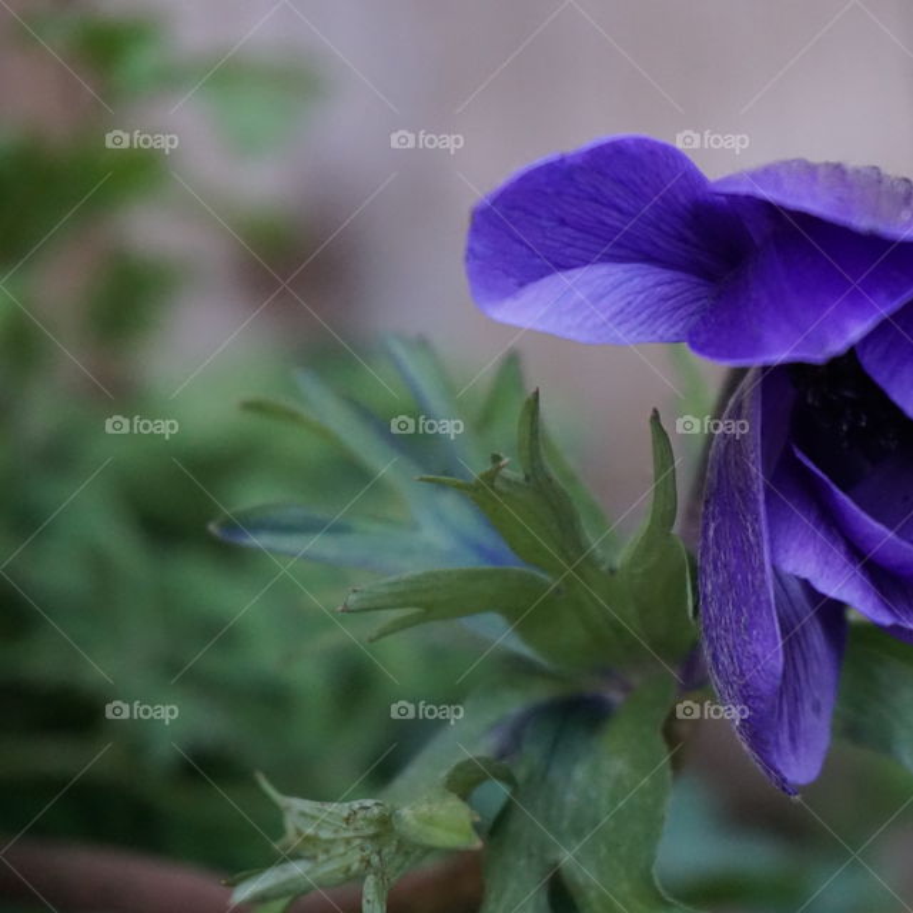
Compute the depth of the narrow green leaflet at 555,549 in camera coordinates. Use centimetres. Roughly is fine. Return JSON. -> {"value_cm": 18}
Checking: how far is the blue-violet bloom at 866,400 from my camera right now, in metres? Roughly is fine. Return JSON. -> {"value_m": 0.16}
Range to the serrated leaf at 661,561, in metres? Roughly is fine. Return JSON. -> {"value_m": 0.18}
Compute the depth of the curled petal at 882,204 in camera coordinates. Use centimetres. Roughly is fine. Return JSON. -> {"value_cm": 15}
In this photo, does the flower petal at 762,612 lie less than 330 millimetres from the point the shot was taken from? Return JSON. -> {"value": true}
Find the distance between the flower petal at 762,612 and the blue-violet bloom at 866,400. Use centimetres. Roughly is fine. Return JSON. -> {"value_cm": 2}
